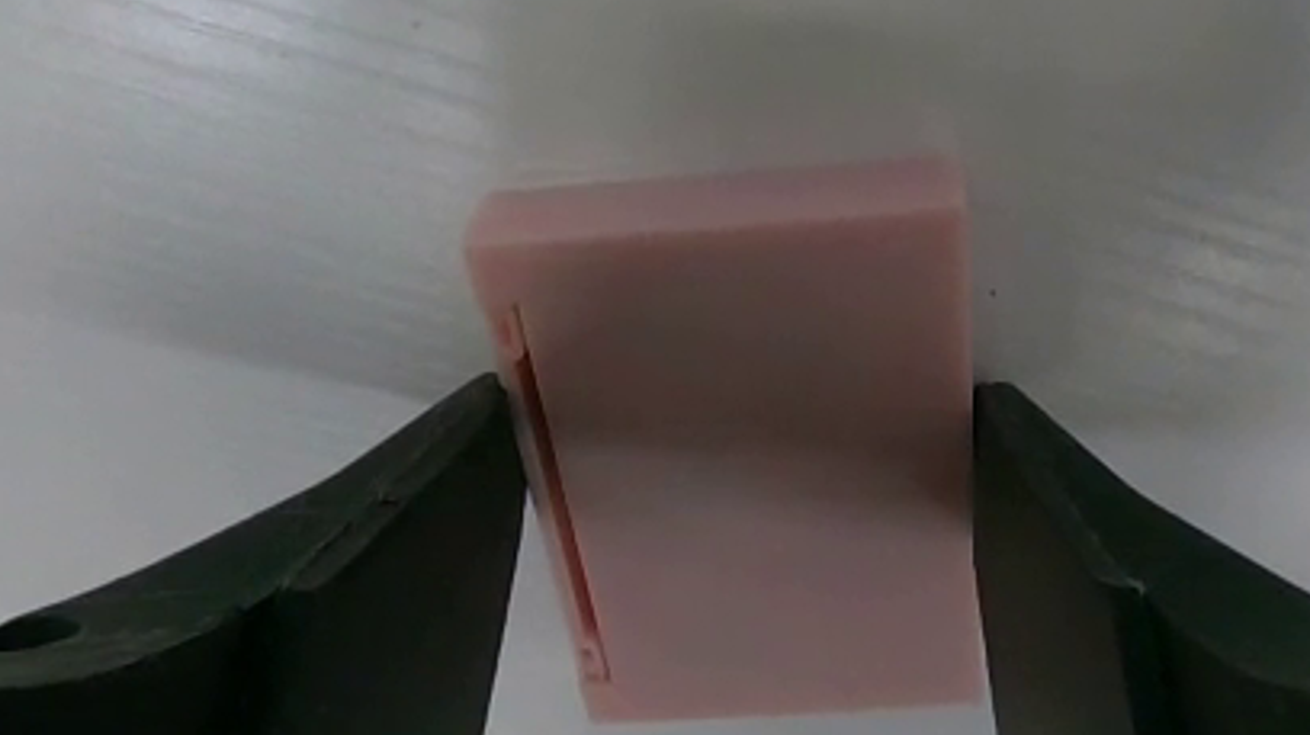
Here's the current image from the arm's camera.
How far should the jaws open to grab the pink square (millimetres)? Reply in plain English.
Somewhere near 48 mm.
At what distance from the camera does the pink square appear (millimetres)? Reply in plain English.
I'd say 131 mm.
